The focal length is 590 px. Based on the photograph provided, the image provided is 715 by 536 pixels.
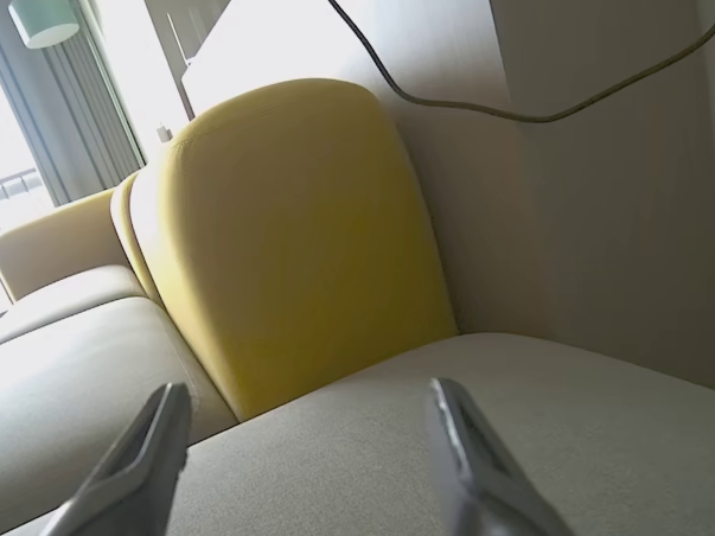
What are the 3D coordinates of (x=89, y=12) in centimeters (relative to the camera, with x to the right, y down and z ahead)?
(-119.1, -114.4, 257.2)

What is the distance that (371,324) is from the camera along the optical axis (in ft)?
2.277

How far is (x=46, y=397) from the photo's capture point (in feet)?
2.876

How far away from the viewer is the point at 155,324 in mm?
1156

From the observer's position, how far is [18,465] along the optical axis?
669 mm

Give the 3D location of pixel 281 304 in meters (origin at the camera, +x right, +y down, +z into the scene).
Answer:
(-0.085, 0.041, 0.664)

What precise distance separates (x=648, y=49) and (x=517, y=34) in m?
0.144

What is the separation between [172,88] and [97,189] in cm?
147.0

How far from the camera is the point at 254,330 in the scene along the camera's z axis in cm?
66.6

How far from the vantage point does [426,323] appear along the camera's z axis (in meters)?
0.717

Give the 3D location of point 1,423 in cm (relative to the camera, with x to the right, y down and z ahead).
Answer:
(-52.8, 23.2, 81.8)

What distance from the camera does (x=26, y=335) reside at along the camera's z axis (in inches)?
57.23

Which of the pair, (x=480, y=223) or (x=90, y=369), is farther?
(x=90, y=369)

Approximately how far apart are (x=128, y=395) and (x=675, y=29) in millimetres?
760

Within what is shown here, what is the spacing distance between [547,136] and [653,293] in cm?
21.1

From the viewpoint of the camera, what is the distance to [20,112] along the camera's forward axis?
2.812 metres

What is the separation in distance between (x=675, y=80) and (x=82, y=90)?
2.930 m

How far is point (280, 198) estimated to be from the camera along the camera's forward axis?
64.5 cm

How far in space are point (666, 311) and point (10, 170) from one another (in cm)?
316.2

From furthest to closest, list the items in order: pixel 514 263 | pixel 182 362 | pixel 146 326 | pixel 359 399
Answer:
pixel 146 326, pixel 182 362, pixel 514 263, pixel 359 399

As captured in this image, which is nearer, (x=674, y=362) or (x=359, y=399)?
(x=359, y=399)

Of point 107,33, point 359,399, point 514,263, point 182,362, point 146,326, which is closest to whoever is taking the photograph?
point 359,399

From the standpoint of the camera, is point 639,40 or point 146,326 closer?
point 639,40
